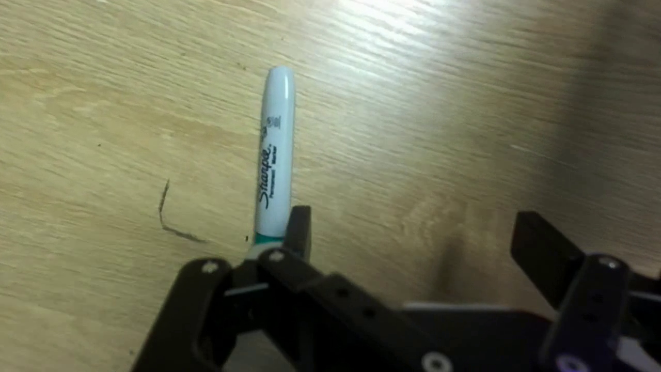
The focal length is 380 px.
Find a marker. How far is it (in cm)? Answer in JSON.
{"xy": [276, 135], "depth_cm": 20.2}
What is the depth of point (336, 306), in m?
0.09
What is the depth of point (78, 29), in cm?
20.0
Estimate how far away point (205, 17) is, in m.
0.20
